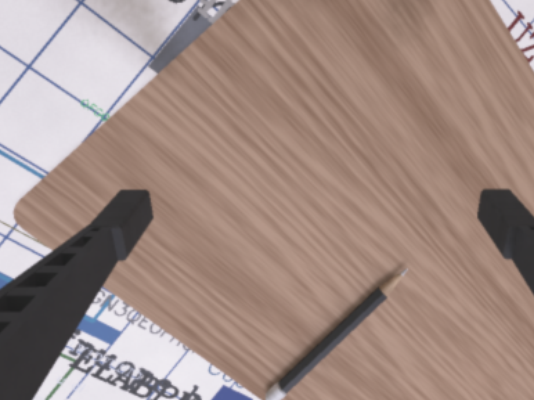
What depth would a depth sensor at the camera report for the point at (352, 129) in centimeters?
Answer: 21.2 cm.
Aligning with the point at (21, 71). Lateral correction? Vertical correction in centimeters?
Answer: 11.9 cm left; 2.7 cm up.
Approach-axis distance from fingertips to the pencil, please. (in centimeters)
Answer: 6.3 cm.
